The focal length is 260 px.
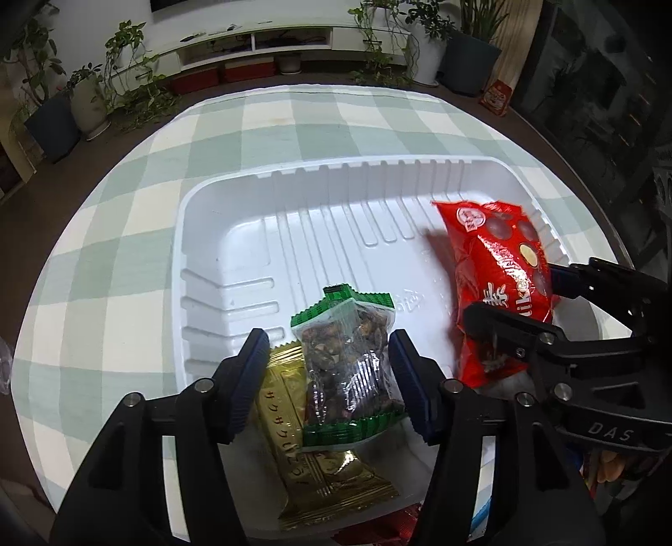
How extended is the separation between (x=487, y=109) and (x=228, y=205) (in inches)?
89.19

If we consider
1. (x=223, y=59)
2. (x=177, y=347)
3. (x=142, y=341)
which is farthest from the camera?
(x=223, y=59)

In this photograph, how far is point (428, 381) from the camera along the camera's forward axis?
0.077 m

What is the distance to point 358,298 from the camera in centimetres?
13.2

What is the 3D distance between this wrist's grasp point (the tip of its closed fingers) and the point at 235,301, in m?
0.062

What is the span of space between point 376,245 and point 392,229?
0.069 ft

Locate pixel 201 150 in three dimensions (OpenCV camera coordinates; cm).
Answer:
(-12.8, -12.0, 22.2)

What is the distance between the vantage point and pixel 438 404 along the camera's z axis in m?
0.068

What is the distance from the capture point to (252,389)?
89mm

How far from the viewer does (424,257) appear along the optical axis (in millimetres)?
180

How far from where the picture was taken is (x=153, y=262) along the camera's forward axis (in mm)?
162

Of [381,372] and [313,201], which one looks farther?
[313,201]

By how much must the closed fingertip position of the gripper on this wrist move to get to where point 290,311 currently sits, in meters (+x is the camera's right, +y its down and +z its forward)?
(-0.022, -0.010, 0.022)

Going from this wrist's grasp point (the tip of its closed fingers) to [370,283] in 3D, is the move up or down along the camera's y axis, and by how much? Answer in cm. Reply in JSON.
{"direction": "up", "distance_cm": 2.6}

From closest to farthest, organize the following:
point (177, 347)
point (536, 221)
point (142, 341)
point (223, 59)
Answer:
point (177, 347), point (142, 341), point (536, 221), point (223, 59)

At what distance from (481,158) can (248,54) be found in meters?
1.820

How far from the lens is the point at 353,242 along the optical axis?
18.1cm

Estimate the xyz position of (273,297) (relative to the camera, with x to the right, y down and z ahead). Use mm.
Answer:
(-33, 17, 155)

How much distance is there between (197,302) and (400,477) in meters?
0.148

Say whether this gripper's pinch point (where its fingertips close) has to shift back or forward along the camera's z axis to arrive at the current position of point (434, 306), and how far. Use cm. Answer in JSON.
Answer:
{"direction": "forward", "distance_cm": 3.1}

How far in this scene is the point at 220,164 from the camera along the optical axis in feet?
0.699

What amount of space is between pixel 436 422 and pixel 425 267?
0.129m

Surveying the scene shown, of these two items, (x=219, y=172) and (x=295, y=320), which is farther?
(x=219, y=172)

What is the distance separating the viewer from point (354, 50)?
1.289m

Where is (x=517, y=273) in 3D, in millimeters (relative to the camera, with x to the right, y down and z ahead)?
(113, 2, 125)

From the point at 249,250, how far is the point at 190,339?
7.7 cm

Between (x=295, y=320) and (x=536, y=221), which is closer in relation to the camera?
(x=295, y=320)
